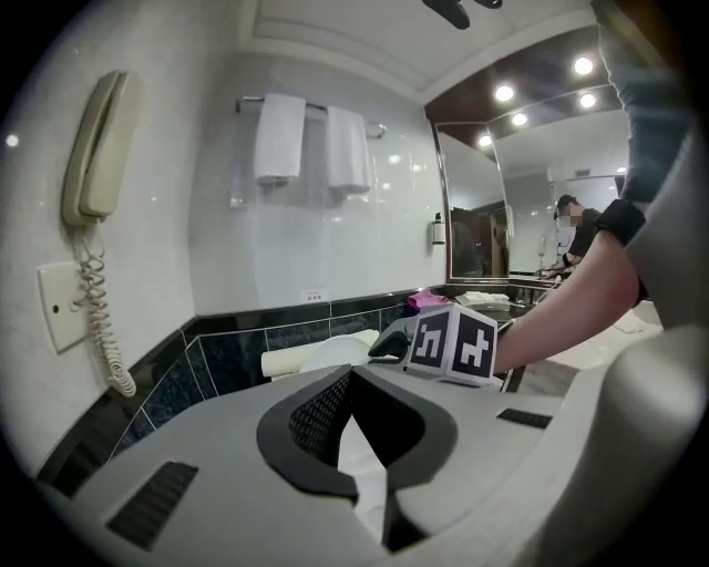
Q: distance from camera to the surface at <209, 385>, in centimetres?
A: About 41.4 centimetres.
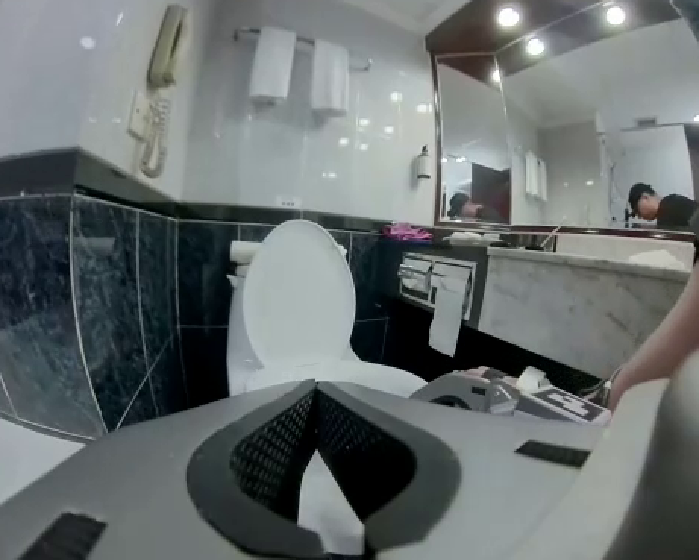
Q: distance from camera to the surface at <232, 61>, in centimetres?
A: About 61.0 centimetres.
